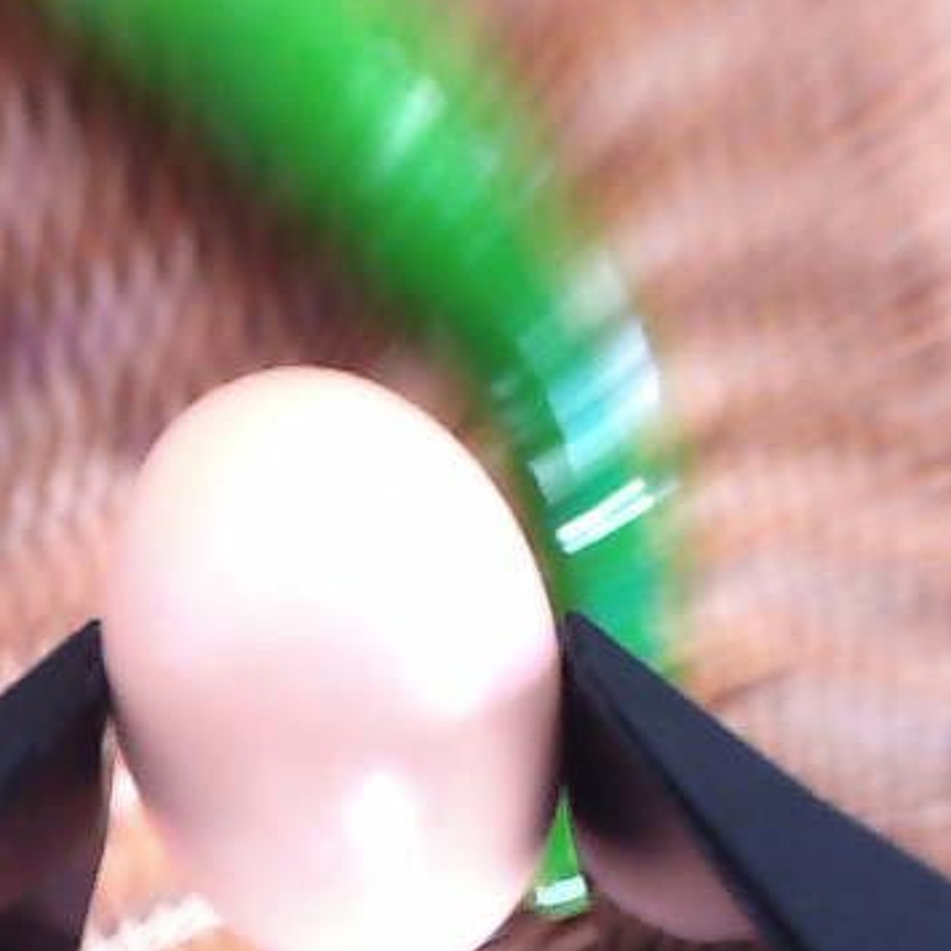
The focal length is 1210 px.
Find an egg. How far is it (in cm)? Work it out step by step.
Position in the image: (329, 618)
Edges: (110, 677), (556, 677)
Size in pixels = 556 - 110 = 446 px
Physical size ≈ 4.1 cm
Depth = focal length · physical size / size in pixels = 1210 · 4.1 / 446 = 11.1 cm
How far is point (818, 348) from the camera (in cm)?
18.3
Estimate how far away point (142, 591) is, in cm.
11.2
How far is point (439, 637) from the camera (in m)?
0.11
